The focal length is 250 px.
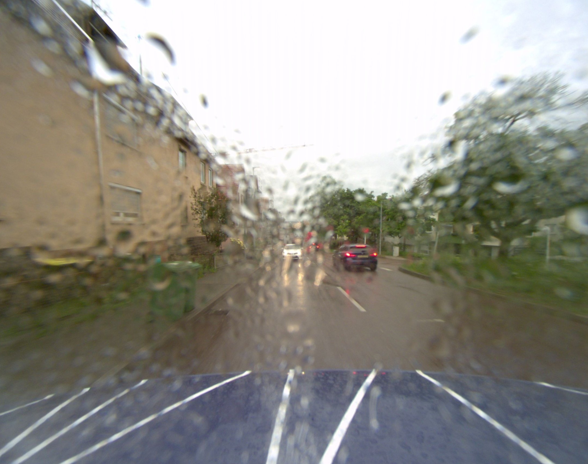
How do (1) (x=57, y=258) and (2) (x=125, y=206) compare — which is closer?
(1) (x=57, y=258)

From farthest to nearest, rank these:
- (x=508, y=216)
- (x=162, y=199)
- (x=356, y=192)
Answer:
1. (x=356, y=192)
2. (x=162, y=199)
3. (x=508, y=216)

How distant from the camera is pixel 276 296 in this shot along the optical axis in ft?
24.8

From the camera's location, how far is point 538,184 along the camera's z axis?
20.5 feet

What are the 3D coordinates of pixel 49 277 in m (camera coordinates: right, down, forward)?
(-5.27, 0.99, 5.25)

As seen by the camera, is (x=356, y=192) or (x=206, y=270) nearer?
(x=206, y=270)

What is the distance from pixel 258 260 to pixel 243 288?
7.26m

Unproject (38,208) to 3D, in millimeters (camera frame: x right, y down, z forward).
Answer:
(-6083, -550, 5870)

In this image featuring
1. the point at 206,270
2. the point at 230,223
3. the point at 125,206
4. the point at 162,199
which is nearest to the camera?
the point at 125,206

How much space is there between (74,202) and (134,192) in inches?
108

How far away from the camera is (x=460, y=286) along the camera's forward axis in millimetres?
7713

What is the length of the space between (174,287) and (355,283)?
6.82 meters

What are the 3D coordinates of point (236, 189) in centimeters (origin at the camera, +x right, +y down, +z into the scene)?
(-592, -429, 2567)

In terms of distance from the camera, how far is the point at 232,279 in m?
10.5

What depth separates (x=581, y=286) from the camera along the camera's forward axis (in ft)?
16.9

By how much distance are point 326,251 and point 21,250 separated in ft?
106

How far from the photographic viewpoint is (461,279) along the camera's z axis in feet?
28.4

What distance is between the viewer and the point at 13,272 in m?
3.64

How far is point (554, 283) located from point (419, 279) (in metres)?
4.37

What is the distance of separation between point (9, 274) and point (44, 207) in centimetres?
333

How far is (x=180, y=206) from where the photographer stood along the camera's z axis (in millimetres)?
13701

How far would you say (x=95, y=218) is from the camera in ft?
24.9

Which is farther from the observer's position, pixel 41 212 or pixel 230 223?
pixel 230 223
